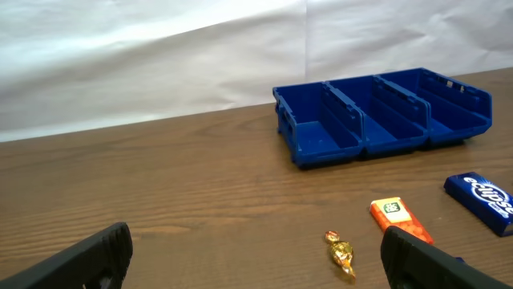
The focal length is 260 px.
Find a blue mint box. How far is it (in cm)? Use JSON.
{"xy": [483, 197], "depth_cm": 28.4}
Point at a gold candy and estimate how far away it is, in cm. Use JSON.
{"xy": [341, 249], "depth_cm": 26.2}
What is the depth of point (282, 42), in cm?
55.1
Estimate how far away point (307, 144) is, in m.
0.452
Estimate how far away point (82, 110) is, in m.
0.578
